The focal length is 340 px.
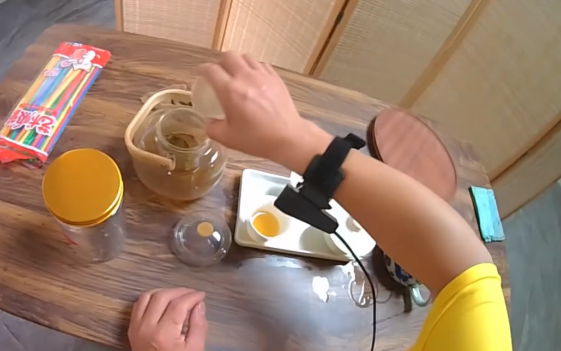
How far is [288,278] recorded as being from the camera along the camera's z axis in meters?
0.488

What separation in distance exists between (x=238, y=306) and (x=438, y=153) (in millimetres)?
590

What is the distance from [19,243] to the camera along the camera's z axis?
35.4 cm

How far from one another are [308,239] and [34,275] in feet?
1.312

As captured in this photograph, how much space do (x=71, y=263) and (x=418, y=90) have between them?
137.2 cm

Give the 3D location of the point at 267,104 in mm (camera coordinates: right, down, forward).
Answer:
(-12, -73, 343)

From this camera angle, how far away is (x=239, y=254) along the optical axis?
18.67 inches

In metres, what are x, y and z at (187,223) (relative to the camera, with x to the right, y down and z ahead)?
(-0.132, 0.069, 0.467)

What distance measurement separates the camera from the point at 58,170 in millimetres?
280

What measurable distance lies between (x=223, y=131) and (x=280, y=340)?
0.969 ft

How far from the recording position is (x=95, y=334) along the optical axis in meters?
0.341

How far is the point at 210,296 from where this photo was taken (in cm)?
42.9

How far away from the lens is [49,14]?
1442 mm

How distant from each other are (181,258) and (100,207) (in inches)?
6.94

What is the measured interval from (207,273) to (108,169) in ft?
0.698

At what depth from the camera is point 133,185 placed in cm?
47.6

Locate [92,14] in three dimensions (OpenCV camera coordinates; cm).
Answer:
(-111.4, -103.2, 167.8)

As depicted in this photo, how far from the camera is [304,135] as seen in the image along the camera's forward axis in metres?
0.337
